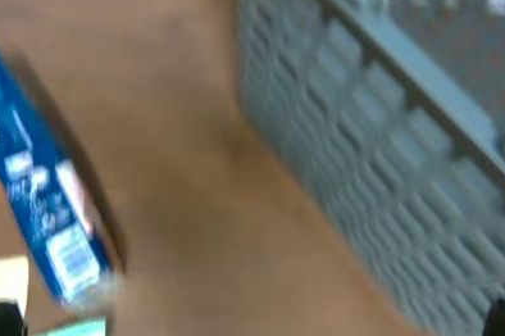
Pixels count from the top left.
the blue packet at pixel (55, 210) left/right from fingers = 14.3 centimeters left
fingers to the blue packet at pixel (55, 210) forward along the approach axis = 23.8 centimeters
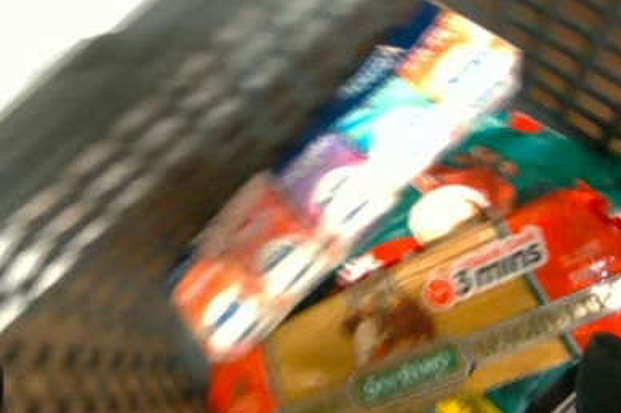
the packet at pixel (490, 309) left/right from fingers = 14.3 centimeters right
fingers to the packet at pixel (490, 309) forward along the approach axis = 16.9 centimeters
